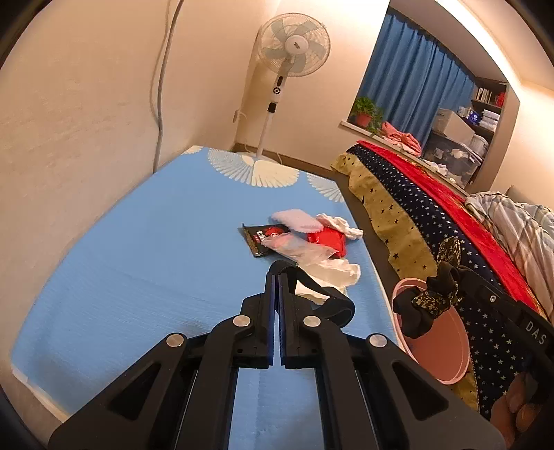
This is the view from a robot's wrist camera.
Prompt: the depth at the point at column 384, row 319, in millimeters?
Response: 261

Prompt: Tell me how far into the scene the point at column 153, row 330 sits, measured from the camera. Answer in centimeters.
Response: 17.2

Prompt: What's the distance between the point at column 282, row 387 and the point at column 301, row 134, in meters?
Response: 1.632

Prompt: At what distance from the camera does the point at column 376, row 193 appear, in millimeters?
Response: 803

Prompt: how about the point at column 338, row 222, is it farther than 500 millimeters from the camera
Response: no

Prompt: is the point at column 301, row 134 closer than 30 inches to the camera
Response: no

